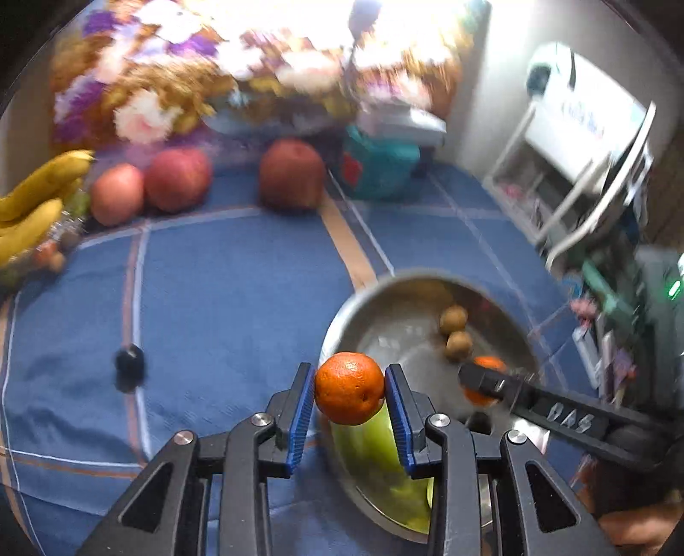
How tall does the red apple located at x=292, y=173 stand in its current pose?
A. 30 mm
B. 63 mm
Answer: B
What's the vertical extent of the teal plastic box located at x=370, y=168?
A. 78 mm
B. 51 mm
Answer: A
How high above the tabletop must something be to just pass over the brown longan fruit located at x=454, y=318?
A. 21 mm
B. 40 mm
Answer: A
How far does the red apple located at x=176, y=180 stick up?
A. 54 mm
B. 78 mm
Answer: A
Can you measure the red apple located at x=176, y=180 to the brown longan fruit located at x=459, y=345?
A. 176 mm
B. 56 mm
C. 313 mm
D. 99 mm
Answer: C
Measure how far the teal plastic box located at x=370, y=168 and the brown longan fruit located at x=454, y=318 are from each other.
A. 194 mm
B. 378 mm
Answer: A
